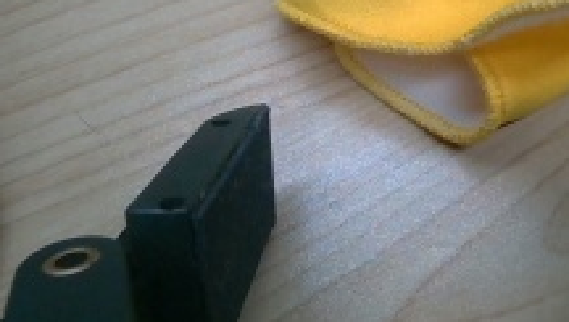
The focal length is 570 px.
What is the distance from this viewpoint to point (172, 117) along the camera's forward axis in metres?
0.122

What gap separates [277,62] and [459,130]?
4.2 cm

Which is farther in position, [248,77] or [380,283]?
[248,77]

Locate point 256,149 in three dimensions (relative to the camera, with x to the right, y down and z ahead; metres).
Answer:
(-0.004, -0.002, 0.087)

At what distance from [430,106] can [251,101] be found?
3.7 cm

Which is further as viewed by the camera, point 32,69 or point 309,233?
point 32,69

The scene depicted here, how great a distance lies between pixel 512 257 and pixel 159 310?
6.2 cm

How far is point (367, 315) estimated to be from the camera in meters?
0.099

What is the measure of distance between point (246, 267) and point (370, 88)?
51mm

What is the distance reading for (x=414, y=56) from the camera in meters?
0.108

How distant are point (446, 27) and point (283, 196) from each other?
1.74 inches

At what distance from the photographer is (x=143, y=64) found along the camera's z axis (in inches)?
5.09

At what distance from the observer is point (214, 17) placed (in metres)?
0.132

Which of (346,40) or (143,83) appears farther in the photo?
(143,83)

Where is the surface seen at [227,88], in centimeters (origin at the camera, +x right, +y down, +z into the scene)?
(-1.1, -1.5, 12.4)

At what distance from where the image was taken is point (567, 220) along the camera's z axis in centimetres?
10.1

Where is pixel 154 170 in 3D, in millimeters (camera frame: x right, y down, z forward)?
(-25, 2, 117)

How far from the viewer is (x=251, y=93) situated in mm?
122

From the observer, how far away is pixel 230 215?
3.01 inches

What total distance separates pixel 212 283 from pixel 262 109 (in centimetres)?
3.0

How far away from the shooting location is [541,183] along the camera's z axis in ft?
0.342
